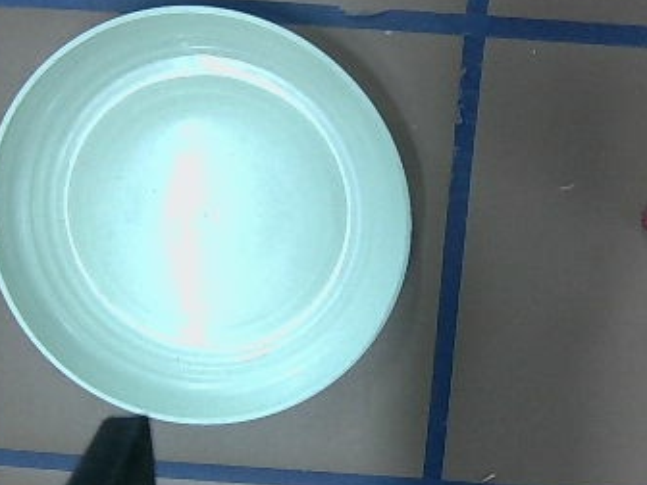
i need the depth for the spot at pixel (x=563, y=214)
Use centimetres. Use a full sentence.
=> The distance from the camera to the spot at pixel (x=563, y=214) is 43.4 cm.
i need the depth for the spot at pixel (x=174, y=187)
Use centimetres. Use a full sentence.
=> The distance from the camera to the spot at pixel (x=174, y=187) is 43.5 cm.
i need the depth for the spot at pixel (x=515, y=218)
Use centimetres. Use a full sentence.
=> The distance from the camera to the spot at pixel (x=515, y=218) is 43.6 cm.
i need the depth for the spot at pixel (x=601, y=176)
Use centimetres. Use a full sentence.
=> The distance from the camera to the spot at pixel (x=601, y=176) is 42.8 cm.
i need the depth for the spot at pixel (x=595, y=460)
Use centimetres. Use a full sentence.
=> The distance from the camera to the spot at pixel (x=595, y=460) is 46.5 cm.
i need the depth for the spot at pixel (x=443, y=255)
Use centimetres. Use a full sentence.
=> The distance from the camera to the spot at pixel (x=443, y=255) is 44.3 cm.
